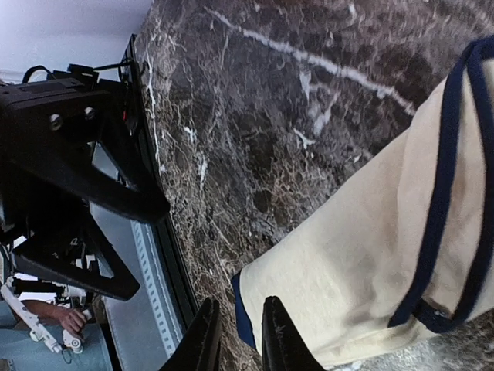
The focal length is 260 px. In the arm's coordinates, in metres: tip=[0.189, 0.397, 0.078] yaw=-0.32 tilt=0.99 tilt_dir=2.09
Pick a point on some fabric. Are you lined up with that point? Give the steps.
Fabric: pixel (342, 273)
Where the gripper would land if it went straight down: (303, 298)
Error right in the image: about 0.021 m
Error up in the image: about 0.014 m
Image right, in the arm's axes = (cos(yaw), sin(yaw)) = (cos(-0.32), sin(-0.32)) = (0.949, -0.315)
Image up, in the arm's axes = (-sin(yaw), cos(yaw)) = (0.315, 0.949)
Move = error right * image right + error up * image up = 0.021 * (0.949, -0.315) + 0.014 * (0.315, 0.949) = (0.024, 0.007) m
Goal = tip + move = (0.189, 0.397) + (0.024, 0.007) = (0.213, 0.404) m
Distance to move = sqrt(0.024^2 + 0.007^2) = 0.025 m
Lined up (within 0.02 m)? 0.025 >= 0.02, so no
